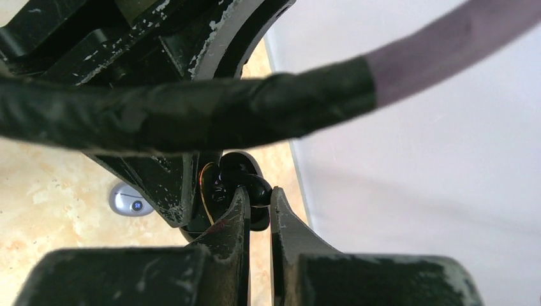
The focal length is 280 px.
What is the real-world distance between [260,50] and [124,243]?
0.45 meters

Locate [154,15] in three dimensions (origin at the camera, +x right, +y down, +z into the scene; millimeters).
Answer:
(-34, -41, 80)

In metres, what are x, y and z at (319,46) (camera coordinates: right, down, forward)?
(0.099, -0.221, 0.563)

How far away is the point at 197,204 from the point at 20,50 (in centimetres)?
9.1

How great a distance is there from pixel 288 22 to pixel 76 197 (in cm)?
49.9

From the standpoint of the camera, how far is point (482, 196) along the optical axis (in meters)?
0.48

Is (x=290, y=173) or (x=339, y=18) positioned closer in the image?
(x=339, y=18)

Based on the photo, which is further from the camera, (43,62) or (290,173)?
(290,173)

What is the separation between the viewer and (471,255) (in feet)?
1.71

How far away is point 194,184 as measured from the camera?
131mm

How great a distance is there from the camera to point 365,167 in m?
0.60

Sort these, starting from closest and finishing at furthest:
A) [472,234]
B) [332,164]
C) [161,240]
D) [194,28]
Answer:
[194,28] → [161,240] → [472,234] → [332,164]

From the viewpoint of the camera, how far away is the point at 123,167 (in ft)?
0.42

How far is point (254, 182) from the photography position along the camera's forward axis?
0.14 meters

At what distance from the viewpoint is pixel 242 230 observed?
8.9 cm

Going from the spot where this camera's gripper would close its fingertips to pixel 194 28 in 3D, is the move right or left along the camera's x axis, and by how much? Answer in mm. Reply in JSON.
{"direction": "left", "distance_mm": 20}

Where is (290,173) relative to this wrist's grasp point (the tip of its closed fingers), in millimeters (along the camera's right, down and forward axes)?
(51, 23, 512)

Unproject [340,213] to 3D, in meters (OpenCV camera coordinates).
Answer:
(0.172, 0.146, 0.684)

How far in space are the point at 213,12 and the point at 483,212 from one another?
22.97 inches

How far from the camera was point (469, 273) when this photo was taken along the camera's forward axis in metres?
0.53

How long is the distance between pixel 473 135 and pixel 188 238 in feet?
1.61

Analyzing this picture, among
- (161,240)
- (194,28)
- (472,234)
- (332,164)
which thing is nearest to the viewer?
(194,28)

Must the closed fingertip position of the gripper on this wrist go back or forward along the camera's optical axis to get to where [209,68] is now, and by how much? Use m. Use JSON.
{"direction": "back", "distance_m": 0.052}

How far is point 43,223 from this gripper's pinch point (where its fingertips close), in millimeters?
320

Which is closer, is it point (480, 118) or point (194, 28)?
point (194, 28)

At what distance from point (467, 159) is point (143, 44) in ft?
1.77

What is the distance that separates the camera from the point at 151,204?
0.14 m
